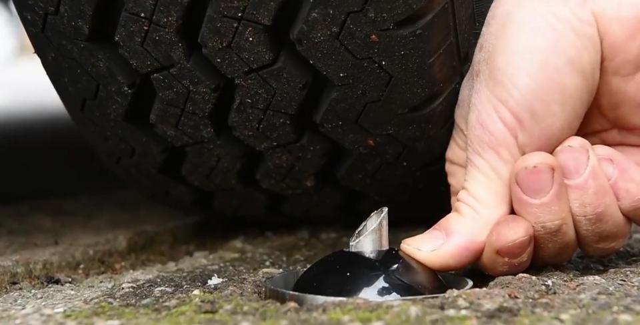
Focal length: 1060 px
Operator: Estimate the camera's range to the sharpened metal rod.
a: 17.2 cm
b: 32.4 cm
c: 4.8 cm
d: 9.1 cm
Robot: b
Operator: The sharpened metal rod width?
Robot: 1.1 cm
